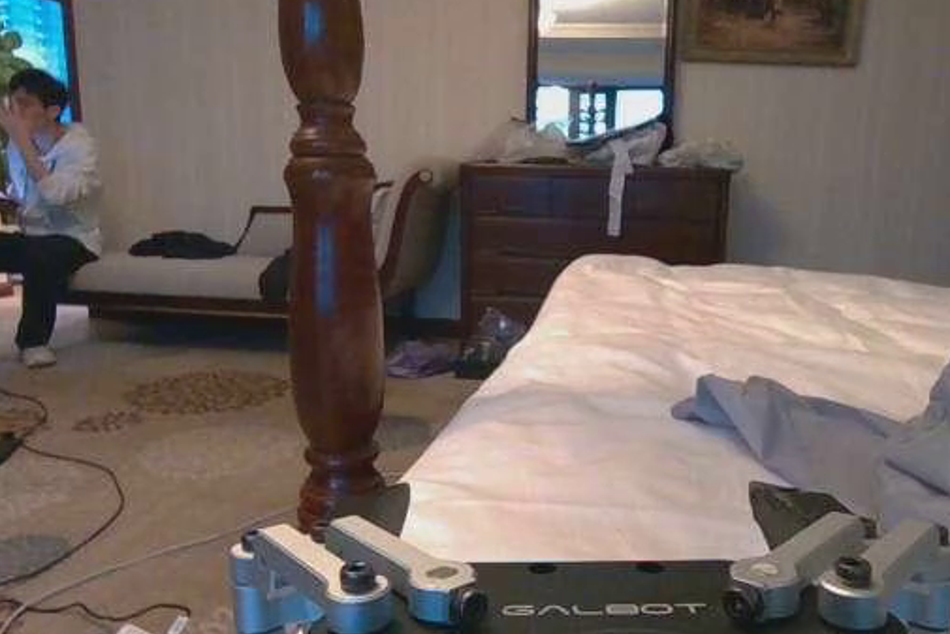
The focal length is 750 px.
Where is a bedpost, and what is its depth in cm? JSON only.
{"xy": [335, 326], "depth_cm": 74.5}
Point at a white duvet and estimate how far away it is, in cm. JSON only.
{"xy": [565, 459], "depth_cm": 50.5}
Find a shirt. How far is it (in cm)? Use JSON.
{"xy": [59, 206], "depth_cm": 319.2}
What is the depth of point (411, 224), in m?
3.13
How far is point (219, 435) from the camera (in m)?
2.34
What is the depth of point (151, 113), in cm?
383.6
